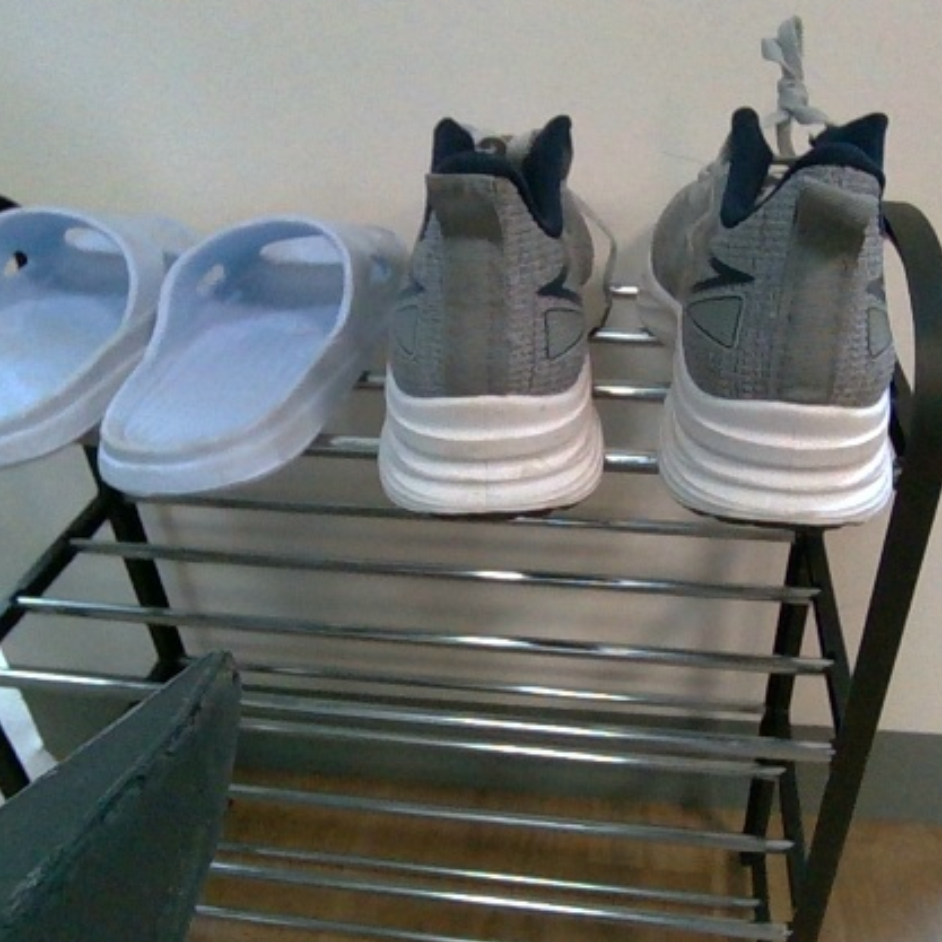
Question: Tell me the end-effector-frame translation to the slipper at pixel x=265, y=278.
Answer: 0.135 m to the left, 0.056 m down and 0.328 m forward

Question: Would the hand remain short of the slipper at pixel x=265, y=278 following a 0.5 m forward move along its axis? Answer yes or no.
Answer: no

